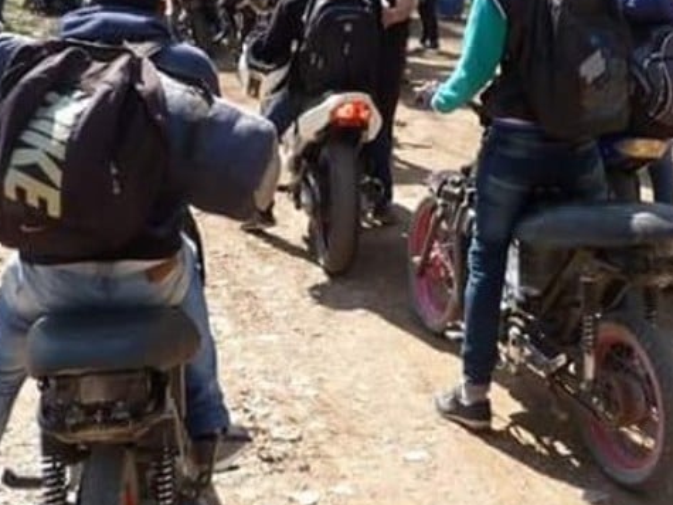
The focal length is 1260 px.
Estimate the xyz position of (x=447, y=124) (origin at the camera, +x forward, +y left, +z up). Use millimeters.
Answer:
(10992, -971, 1126)

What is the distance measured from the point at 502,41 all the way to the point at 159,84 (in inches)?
64.6

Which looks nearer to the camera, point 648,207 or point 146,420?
point 146,420

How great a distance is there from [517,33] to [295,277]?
107 inches

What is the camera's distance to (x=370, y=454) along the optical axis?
4527 millimetres

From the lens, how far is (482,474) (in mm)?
4378

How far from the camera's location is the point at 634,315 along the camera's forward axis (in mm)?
4085

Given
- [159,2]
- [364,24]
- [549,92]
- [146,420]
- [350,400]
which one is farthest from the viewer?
[364,24]

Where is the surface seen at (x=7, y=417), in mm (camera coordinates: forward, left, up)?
(3523, 915, -459)

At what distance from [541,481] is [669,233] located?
3.27 ft

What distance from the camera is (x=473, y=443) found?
4613 millimetres

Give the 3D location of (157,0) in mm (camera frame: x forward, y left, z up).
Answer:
(3501, 500, 705)

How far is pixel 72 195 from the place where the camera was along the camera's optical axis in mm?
2787

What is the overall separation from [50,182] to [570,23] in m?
2.01

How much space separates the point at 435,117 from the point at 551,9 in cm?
698

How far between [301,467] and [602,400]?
3.50 ft

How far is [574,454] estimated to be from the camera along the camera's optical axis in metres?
4.55

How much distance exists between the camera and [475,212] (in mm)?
4576

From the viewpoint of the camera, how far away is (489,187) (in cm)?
442

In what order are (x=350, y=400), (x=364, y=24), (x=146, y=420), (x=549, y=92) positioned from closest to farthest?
(x=146, y=420), (x=549, y=92), (x=350, y=400), (x=364, y=24)

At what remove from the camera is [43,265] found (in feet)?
9.91

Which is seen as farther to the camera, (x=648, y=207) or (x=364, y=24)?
(x=364, y=24)

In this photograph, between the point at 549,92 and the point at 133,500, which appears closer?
the point at 133,500
